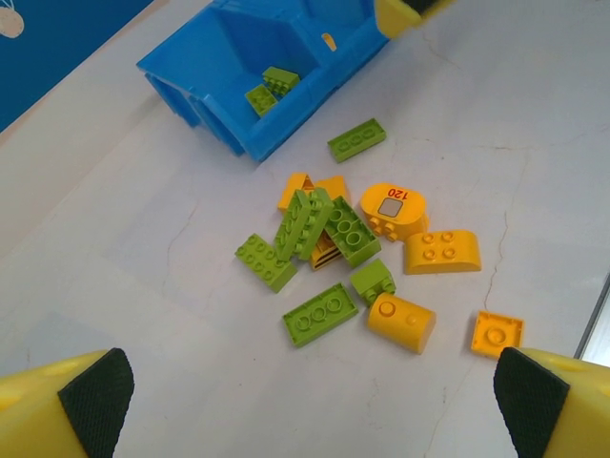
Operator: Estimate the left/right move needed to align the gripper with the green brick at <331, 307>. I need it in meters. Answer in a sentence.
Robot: To line the gripper up with the green brick at <331, 307>, it needs to move 0.020 meters right.
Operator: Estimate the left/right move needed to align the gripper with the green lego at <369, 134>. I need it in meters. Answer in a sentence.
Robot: To line the gripper up with the green lego at <369, 134>, it needs to move 0.071 meters right.
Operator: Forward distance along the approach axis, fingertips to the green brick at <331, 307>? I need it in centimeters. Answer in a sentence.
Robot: The fingertips would draw level with the green brick at <331, 307> after a forward move of 20.5 centimeters.
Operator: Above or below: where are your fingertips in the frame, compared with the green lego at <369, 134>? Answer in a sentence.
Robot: The fingertips appear below the green lego at <369, 134> in the frame.
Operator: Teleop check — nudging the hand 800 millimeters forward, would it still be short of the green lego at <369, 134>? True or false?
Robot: False
